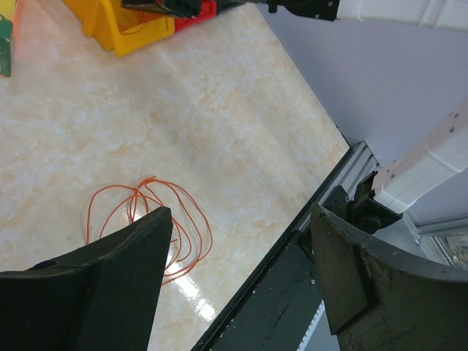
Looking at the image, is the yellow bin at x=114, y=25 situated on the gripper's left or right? Left.
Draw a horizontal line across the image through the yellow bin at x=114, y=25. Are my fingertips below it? Yes.
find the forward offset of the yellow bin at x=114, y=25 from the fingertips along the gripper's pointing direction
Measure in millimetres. 301 mm.
